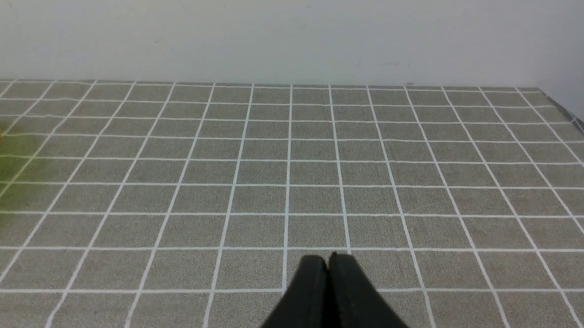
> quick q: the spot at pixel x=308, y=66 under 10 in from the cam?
No.
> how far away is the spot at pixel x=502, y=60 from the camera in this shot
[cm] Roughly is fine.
Approx. 57 cm.
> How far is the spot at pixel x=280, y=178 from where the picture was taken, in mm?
Approx. 423 mm.
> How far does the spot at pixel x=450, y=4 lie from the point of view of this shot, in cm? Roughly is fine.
Approx. 52 cm.
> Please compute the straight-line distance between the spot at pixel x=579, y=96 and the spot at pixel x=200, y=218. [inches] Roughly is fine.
Approx. 21 in.
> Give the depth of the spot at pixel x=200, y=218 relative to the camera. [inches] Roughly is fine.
Approx. 15 in.
